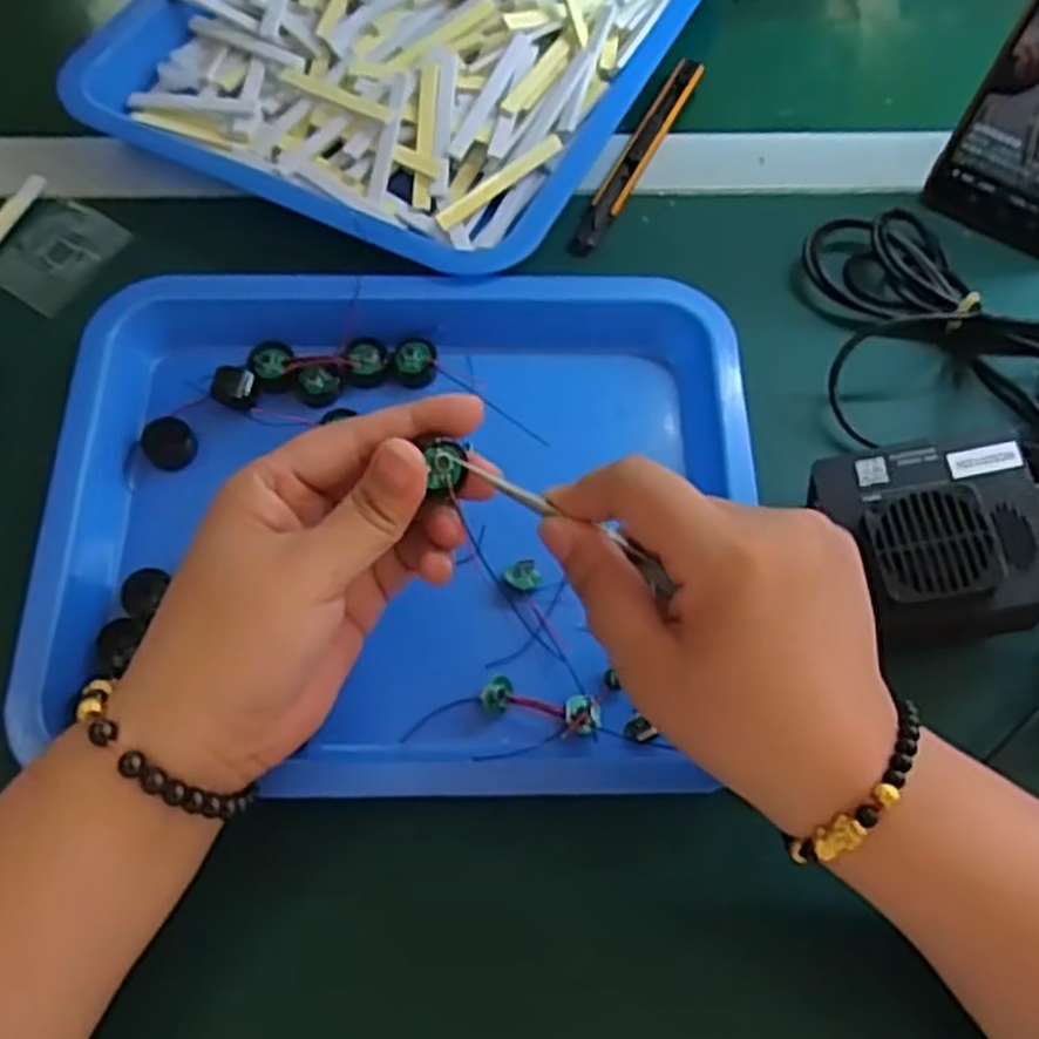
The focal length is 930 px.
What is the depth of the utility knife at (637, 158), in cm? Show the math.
Opposite edges: (694, 59), (574, 256)
True span across the view ~ 12.0 cm
Span in pixels = sqrt((694 - 574)**2 + (256 - 59)**2) = 231 px
Depth = focal length * true span / span in pixels = 930 * 12.0 / 231 = 48.3 cm
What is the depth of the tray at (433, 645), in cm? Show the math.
Opposite edges: (47, 498), (758, 498)
True span across the view ~ 29.6 cm
Span in pixels = 758 - 47 = 711 px
Depth = focal length * true span / span in pixels = 930 * 29.6 / 711 = 38.7 cm
